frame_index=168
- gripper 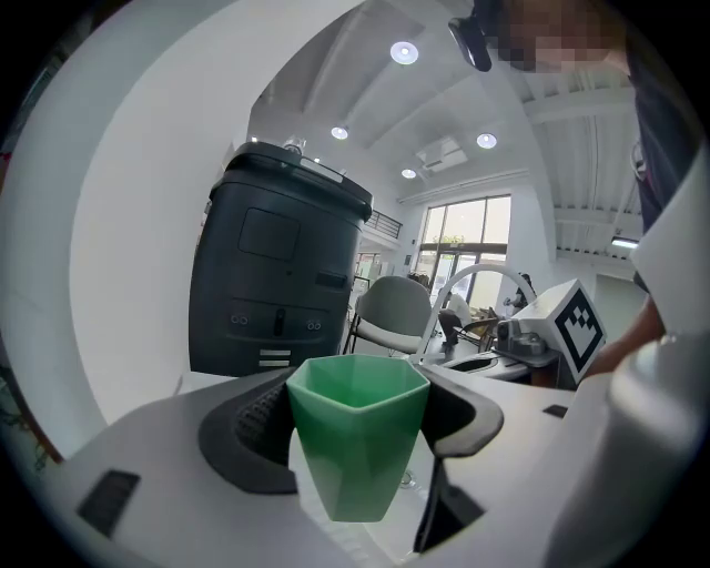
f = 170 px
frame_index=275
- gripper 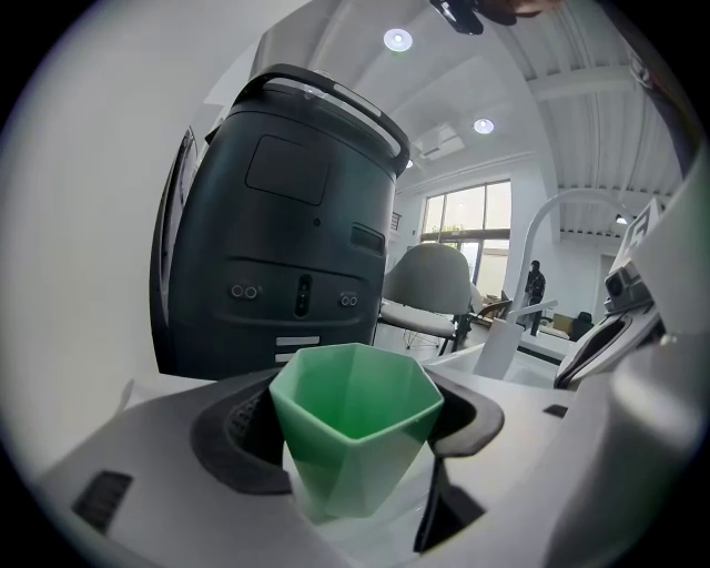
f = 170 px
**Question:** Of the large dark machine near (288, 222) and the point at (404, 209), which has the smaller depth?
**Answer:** large dark machine near (288, 222)

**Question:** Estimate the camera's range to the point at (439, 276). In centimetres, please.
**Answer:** 62.3

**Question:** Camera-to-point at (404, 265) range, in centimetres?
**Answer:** 70.0

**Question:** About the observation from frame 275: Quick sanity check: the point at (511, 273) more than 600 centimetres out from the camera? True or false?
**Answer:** False

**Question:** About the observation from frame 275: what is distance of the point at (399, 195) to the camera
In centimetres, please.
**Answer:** 641.7

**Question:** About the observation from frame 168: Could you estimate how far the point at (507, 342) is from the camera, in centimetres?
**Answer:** 14.5

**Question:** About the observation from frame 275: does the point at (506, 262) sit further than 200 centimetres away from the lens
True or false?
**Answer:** True

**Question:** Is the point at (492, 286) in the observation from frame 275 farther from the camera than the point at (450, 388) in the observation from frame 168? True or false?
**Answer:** True

